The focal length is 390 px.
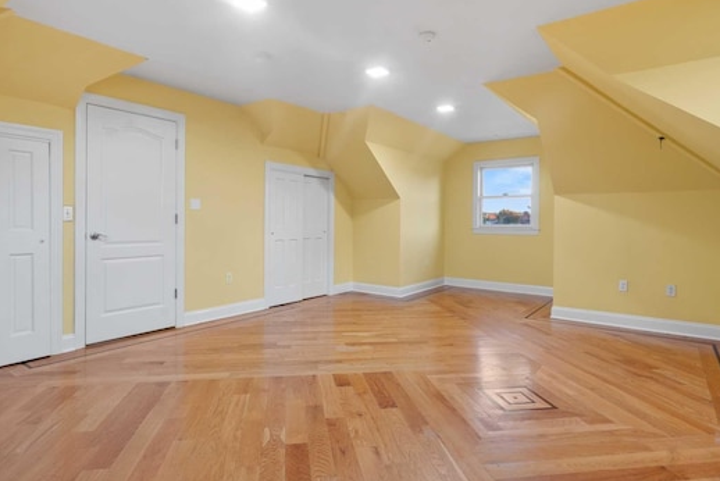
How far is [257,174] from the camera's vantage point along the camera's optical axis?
474 centimetres

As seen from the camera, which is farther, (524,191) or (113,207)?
(524,191)

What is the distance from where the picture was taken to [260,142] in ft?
15.6

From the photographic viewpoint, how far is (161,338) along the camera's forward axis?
3.65 meters

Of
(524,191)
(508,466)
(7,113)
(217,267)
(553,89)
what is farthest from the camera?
(524,191)

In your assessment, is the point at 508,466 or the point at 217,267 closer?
the point at 508,466

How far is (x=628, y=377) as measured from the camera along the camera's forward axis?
9.34ft

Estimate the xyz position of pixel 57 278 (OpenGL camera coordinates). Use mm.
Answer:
(-2459, -306, -3168)

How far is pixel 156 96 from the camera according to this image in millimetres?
3704

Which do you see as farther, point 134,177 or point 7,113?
point 134,177

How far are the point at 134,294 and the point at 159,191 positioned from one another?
101cm

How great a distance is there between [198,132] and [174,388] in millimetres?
2628

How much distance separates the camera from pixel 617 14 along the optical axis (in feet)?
7.63

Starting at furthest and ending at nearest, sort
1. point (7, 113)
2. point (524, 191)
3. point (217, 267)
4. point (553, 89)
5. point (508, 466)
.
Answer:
point (524, 191), point (217, 267), point (553, 89), point (7, 113), point (508, 466)

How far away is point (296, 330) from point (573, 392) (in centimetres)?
247

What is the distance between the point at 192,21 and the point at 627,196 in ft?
14.0

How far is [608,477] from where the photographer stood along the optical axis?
174 centimetres

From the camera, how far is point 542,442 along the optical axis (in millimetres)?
2012

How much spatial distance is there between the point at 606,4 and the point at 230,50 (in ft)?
8.30

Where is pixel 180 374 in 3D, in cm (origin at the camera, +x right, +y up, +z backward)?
(-128, -95, -281)

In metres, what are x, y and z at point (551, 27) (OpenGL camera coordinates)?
(1.23, 1.38, -2.51)

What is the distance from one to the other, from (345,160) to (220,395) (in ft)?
12.3

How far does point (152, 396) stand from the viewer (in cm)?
246
